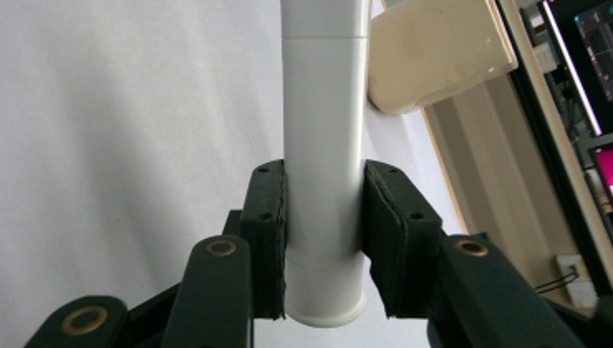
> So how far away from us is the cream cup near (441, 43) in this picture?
27.1cm
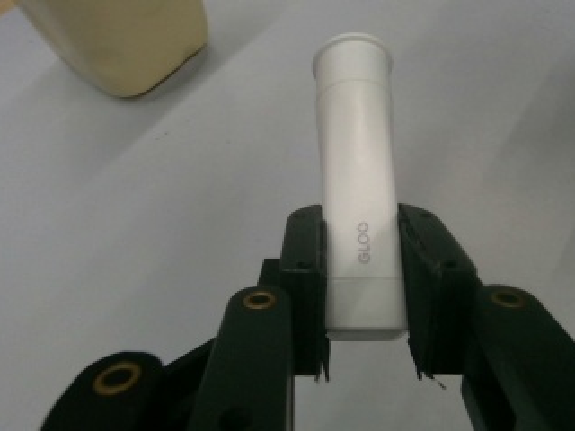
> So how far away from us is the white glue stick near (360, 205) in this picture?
8.5cm
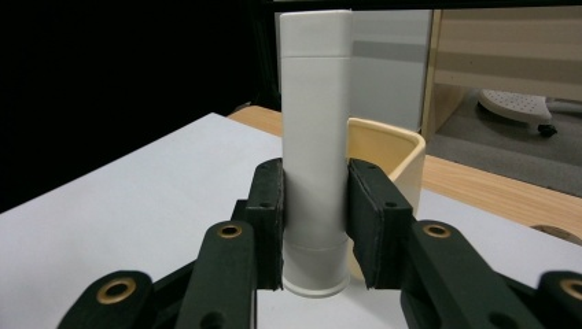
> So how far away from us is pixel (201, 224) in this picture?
34.3cm
